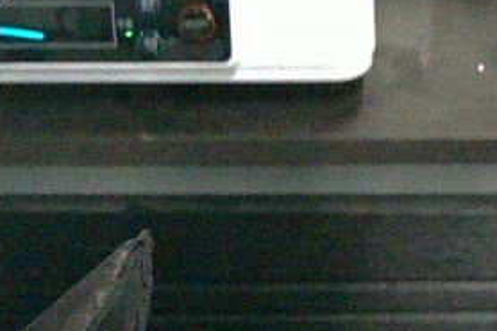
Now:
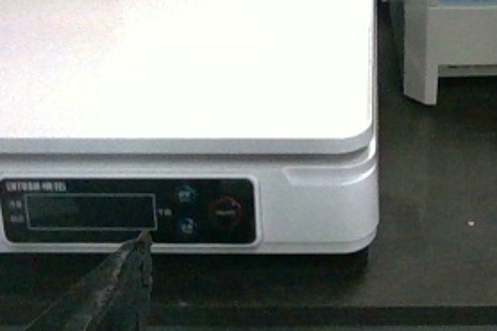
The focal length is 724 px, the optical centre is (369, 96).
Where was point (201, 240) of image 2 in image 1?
[167, 57]
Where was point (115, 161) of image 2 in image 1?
out of view
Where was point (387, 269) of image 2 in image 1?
[384, 107]
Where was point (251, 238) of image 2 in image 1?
[226, 55]
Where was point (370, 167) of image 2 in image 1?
out of view
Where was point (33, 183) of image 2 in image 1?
out of view
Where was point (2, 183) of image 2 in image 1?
out of view
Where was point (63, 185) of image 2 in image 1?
out of view
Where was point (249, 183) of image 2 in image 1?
out of view
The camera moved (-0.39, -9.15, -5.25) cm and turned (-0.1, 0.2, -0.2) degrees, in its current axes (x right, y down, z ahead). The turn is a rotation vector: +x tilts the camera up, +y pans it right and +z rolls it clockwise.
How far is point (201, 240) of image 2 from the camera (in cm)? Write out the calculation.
Same point in image 1: (167, 57)
Lens distortion: small
Corrected for the turn = (167, 57) rotated by (0.1, -0.2, 0.2) degrees = (164, 55)
Disparity in y = 55 - 240 = -185 px
Pixels from centre = 55 - 96 = -41 px
Depth = (focal length · move down - pixels from centre · move ahead) / disparity = (724 · (-9.15) - (-41) · (-5.25)) / (-185) = (-6624.6 - 215.25) / (-185) = -6839.85 / (-185) = 37.0 cm
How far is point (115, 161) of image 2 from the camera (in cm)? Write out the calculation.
Same point in image 1: out of view, so can't triangulate
Depth by eye ≈ 36.3 cm
